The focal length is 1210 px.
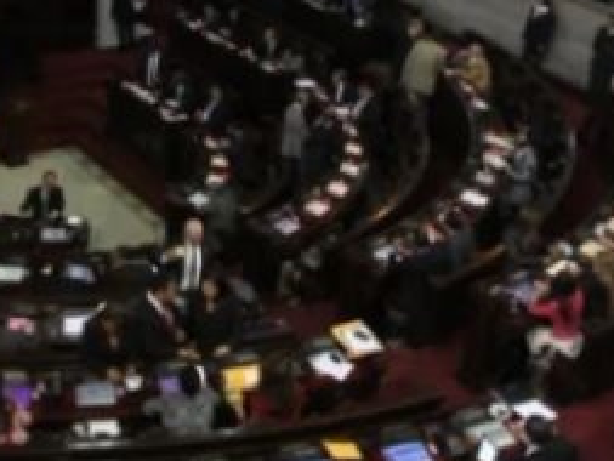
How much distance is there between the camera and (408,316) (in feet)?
38.4

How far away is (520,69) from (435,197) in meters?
3.41

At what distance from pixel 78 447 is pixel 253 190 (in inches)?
277

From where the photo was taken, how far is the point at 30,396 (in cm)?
887

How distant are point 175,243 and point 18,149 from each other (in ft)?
15.5

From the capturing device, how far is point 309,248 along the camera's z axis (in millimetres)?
12678

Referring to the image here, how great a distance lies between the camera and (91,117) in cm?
1834

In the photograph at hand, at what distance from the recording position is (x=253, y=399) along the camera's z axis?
31.7ft

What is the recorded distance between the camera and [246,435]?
839cm

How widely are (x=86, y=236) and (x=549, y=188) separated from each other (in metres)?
5.07

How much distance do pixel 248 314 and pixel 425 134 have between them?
503 cm

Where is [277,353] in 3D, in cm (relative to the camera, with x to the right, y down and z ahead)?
(-24, 97, 976)

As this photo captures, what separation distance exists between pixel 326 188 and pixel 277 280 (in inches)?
58.3

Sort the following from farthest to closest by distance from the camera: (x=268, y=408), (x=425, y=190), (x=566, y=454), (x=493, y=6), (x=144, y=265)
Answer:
(x=493, y=6)
(x=425, y=190)
(x=144, y=265)
(x=268, y=408)
(x=566, y=454)

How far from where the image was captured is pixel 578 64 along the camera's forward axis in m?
18.6

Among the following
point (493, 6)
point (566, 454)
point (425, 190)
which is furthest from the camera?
point (493, 6)

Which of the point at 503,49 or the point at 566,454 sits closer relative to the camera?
the point at 566,454

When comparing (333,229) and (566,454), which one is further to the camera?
(333,229)

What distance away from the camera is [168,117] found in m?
16.2

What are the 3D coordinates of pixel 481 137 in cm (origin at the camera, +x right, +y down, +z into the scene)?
(203, -111, 1445)

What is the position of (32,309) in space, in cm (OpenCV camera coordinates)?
(-236, 68, 1031)

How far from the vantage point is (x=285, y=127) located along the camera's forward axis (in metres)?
15.3

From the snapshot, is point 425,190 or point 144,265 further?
point 425,190
